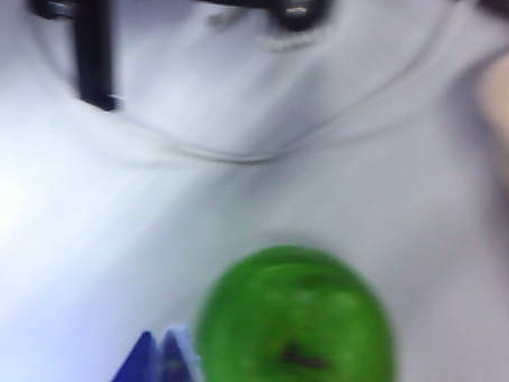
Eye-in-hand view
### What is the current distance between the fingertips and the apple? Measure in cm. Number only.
10.4

